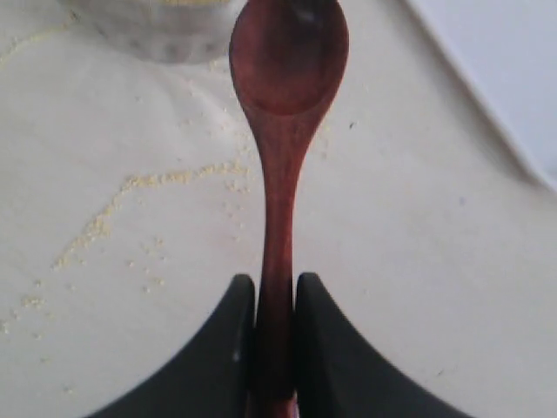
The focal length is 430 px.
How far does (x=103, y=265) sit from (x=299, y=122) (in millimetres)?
133

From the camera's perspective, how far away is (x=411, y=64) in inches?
11.36

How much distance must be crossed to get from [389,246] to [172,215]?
0.113 metres

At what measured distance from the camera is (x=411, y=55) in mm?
292

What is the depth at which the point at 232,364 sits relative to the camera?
0.075m

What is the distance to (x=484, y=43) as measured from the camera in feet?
1.014

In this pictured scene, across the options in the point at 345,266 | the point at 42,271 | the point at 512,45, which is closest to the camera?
the point at 42,271

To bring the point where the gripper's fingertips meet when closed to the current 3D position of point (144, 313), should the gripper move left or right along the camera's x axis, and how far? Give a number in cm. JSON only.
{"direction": "left", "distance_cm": 5.8}

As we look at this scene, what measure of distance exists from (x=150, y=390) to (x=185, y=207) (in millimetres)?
153

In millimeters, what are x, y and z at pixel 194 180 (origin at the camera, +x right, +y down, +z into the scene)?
(-43, -5, 223)

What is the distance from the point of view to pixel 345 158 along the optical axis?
24.6cm

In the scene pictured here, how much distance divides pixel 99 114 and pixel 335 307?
0.594 feet

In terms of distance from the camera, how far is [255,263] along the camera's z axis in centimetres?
21.0

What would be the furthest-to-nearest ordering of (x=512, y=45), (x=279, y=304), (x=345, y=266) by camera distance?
(x=512, y=45)
(x=345, y=266)
(x=279, y=304)

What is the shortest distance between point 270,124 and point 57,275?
0.138 metres

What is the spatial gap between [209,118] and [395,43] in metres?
0.143

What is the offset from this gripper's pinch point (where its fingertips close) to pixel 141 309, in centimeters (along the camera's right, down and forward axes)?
(-6.0, 2.1, 7.1)

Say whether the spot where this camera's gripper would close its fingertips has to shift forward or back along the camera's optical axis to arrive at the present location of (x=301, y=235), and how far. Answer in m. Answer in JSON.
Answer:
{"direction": "forward", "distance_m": 0.100}

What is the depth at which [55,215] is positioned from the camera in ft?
0.663

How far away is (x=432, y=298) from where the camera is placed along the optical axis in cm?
21.9

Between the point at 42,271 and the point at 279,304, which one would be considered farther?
the point at 42,271

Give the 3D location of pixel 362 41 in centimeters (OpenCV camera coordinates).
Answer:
(5.7, -10.0, 28.9)

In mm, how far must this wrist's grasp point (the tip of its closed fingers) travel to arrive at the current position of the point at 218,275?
89

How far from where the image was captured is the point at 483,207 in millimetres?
249

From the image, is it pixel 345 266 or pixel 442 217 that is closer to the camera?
pixel 345 266

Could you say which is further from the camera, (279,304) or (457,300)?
(457,300)

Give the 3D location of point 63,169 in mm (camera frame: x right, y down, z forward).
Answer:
(-105, -11, 212)
